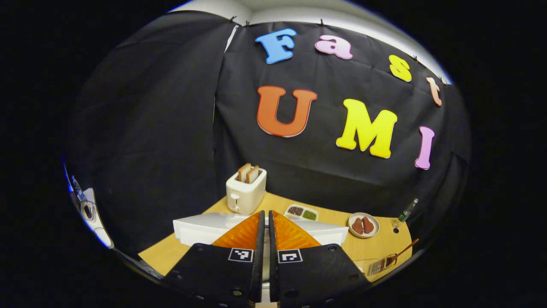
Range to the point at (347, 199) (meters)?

approx. 0.648 meters

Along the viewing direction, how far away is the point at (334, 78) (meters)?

approx. 0.535 meters

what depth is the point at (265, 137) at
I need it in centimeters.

approx. 69.4 centimeters

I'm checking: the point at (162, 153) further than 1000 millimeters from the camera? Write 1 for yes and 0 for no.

0

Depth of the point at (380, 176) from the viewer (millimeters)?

approx. 576 millimeters

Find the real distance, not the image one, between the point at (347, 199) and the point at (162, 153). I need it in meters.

approx. 1.020 meters

